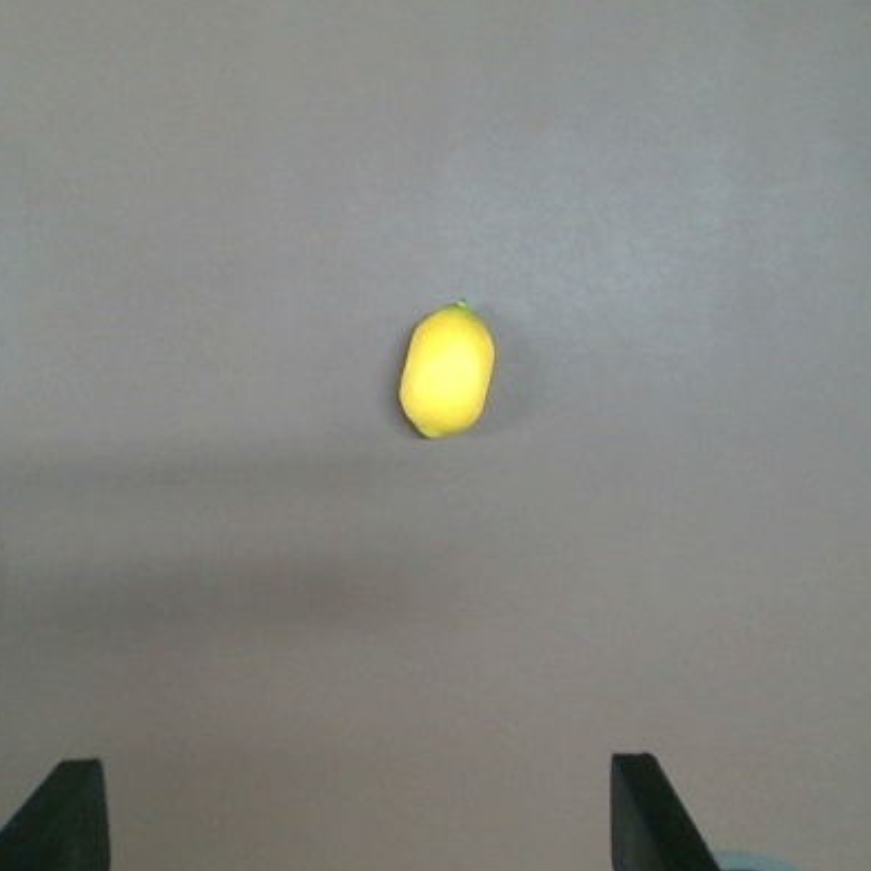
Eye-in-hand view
Relative to my fingertips, how far to the side is the lemon located at (453, 351) in centimeters? Answer: right by 3.7 cm
Determine the axial distance between the fingertips and the lemon located at (453, 351). Report lengths in centimeters. Answer: 39.9 cm
In the gripper's own frame, where vertically is the lemon located at (453, 351) compared with the gripper's line of pointing in centimeters? Answer: up by 8.1 cm
